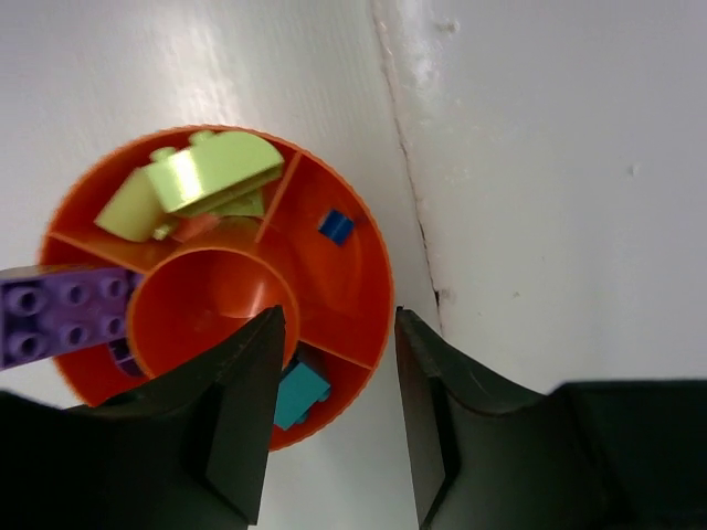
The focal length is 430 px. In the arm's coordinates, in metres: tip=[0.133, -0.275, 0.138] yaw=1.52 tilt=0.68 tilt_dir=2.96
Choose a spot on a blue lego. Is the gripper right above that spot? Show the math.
Blue lego: pixel (337, 225)
Going straight down, the gripper lands at: (325, 262)
Error right in the picture ≈ 0.007 m
Error up in the picture ≈ 0.022 m
Picture right, in the arm's axes = (cos(yaw), sin(yaw)) = (cos(1.52), sin(1.52)) = (0.051, 0.999)
Picture up, in the arm's axes = (-sin(yaw), cos(yaw)) = (-0.999, 0.051)
Move = error right × picture right + error up × picture up = 0.007 × (0.051, 0.999) + 0.022 × (-0.999, 0.051) = (-0.022, 0.008) m
Target = tip + move = (0.133, -0.275) + (-0.022, 0.008) = (0.111, -0.267) m
Length of the move = √((-0.022)² + 0.008²) = 0.023 m
Lined up (within 0.02 m)? 0.023 ≥ 0.02, so no
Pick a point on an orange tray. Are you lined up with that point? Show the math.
Orange tray: pixel (204, 284)
Going straight down, the gripper lands at: (325, 262)
Error right in the picture ≈ -0.064 m
Error up in the picture ≈ -0.005 m
Picture right, in the arm's axes = (cos(yaw), sin(yaw)) = (cos(1.52), sin(1.52)) = (0.051, 0.999)
Picture up, in the arm's axes = (-sin(yaw), cos(yaw)) = (-0.999, 0.051)
Move = error right × picture right + error up × picture up = -0.064 × (0.051, 0.999) + (-0.005) × (-0.999, 0.051) = (0.002, -0.064) m
Target = tip + move = (0.133, -0.275) + (0.002, -0.064) = (0.135, -0.339) m
Length of the move = √(0.002² + (-0.064)²) = 0.064 m
Lined up (within 0.02 m)? 0.064 ≥ 0.02, so no
